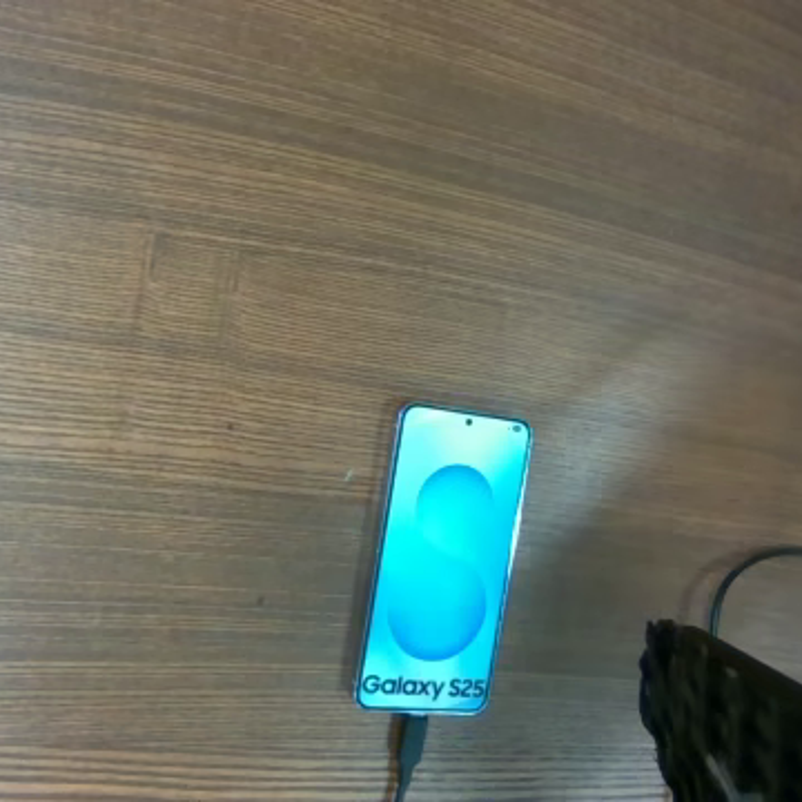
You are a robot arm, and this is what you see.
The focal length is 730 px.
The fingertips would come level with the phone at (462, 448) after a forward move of 22.8cm.
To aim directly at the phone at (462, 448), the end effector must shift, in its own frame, down.
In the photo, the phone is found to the right of the gripper.
